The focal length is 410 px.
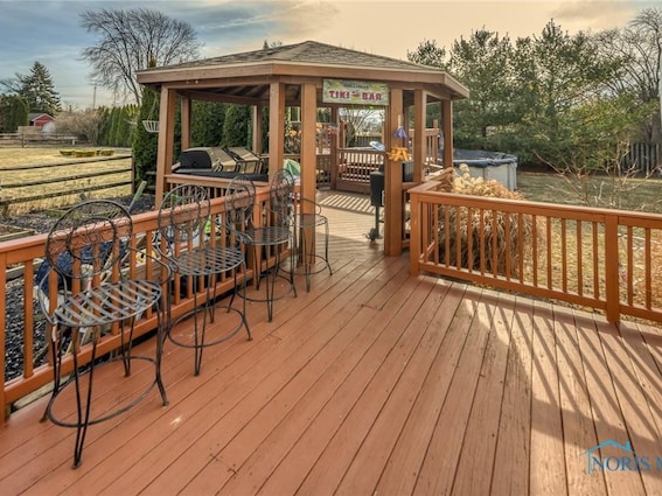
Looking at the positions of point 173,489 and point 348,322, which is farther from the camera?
point 348,322

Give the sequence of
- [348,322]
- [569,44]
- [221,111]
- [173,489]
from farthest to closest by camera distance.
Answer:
1. [569,44]
2. [221,111]
3. [348,322]
4. [173,489]

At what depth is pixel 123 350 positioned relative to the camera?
2519 mm

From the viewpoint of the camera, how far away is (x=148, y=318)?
291 cm

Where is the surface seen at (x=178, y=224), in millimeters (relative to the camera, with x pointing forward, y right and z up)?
(2952, -1094, 167)

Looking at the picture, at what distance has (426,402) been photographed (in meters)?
2.20

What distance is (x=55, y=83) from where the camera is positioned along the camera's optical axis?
1278 inches

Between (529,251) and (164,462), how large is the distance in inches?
185

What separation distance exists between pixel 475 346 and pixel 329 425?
1.31 metres

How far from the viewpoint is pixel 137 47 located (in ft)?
75.9

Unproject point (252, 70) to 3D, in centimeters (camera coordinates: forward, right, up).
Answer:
(413, -78, 179)

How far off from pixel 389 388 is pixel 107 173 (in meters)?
10.3

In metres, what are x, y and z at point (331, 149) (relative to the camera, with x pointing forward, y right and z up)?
(10.51, 0.01, 2.52)

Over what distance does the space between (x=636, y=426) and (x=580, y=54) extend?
16.0 m

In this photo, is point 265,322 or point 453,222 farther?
point 453,222

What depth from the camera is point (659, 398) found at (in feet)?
7.21

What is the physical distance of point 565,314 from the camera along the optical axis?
10.8 ft

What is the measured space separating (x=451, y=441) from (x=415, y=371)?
2.03 ft

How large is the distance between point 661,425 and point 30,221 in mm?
9310

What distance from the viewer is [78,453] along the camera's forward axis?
1.78m

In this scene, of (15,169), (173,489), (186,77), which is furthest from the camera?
(15,169)

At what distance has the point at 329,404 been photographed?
7.16ft

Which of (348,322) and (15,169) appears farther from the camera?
(15,169)
